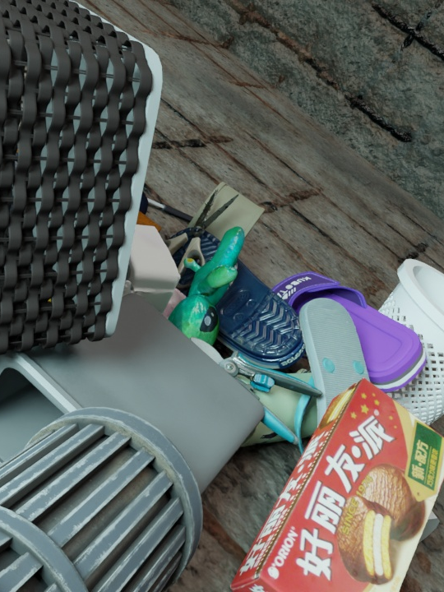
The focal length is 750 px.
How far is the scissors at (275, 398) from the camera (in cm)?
75.1
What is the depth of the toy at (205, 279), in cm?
84.0
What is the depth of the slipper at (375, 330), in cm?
94.9
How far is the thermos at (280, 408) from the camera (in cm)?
86.4
